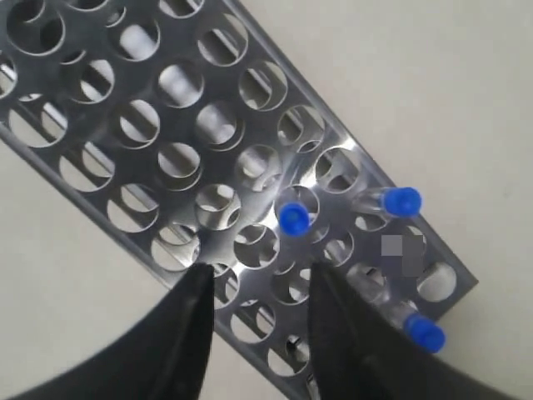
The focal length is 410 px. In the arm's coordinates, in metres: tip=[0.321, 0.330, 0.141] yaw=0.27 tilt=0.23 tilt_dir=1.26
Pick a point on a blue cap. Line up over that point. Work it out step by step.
Blue cap: pixel (402, 202)
Where the gripper would land: (242, 224)
Gap right in the picture ≈ 0.059 m
Gap up in the picture ≈ 0.019 m
Picture right, in the arm's axes = (cos(yaw), sin(yaw)) = (cos(0.27), sin(0.27)) = (0.964, 0.267)
Picture up, in the arm's axes = (-sin(yaw), cos(yaw)) = (-0.267, 0.964)
Move = gap right * picture right + gap up * picture up = 0.059 * (0.964, 0.267) + 0.019 * (-0.267, 0.964) = (0.052, 0.034) m
Goal = tip + move = (0.321, 0.330) + (0.052, 0.034) = (0.373, 0.364) m
Length of the move = sqrt(0.052^2 + 0.034^2) = 0.062 m
Lined up before moving (within 0.02 m)? 0.062 >= 0.02, so no
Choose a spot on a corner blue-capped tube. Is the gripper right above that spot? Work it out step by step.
Corner blue-capped tube: pixel (386, 202)
Where the gripper would land: (242, 224)
Gap right in the picture ≈ 0.056 m
Gap up in the picture ≈ 0.017 m
Picture right, in the arm's axes = (cos(yaw), sin(yaw)) = (cos(0.27), sin(0.27)) = (0.964, 0.267)
Picture up, in the arm's axes = (-sin(yaw), cos(yaw)) = (-0.267, 0.964)
Move = gap right * picture right + gap up * picture up = 0.056 * (0.964, 0.267) + 0.017 * (-0.267, 0.964) = (0.049, 0.031) m
Goal = tip + move = (0.321, 0.330) + (0.049, 0.031) = (0.370, 0.361) m
Length of the move = sqrt(0.049^2 + 0.031^2) = 0.058 m
Lined up (within 0.02 m)? 0.058 >= 0.02, so no
